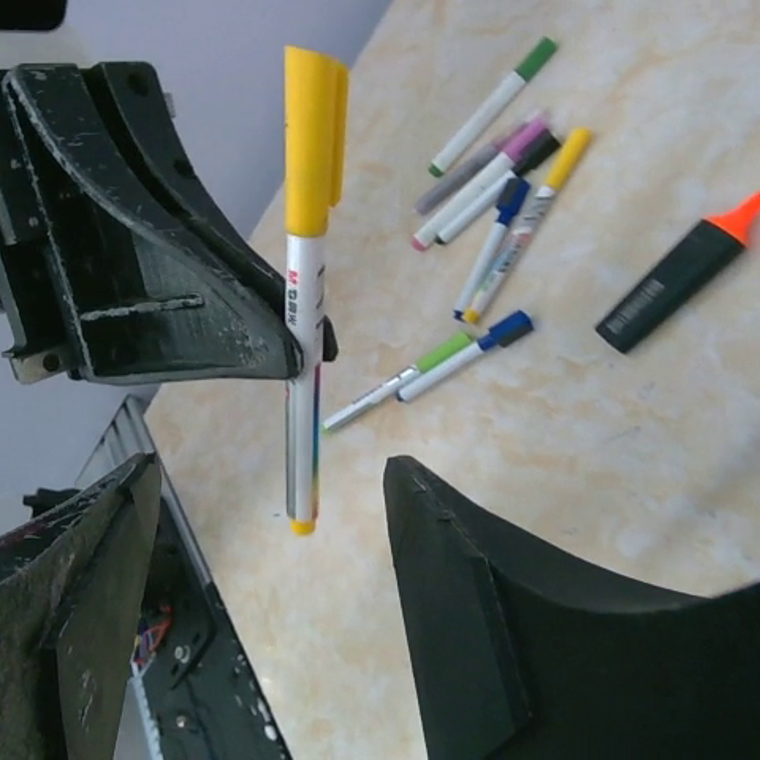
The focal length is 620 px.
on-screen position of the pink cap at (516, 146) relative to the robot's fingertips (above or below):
Above
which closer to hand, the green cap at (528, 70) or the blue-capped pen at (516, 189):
The blue-capped pen
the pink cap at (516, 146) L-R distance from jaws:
16.4 cm right
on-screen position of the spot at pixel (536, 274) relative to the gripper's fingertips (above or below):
Above
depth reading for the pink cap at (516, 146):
43.1 cm
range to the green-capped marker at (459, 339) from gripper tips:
28.9 cm
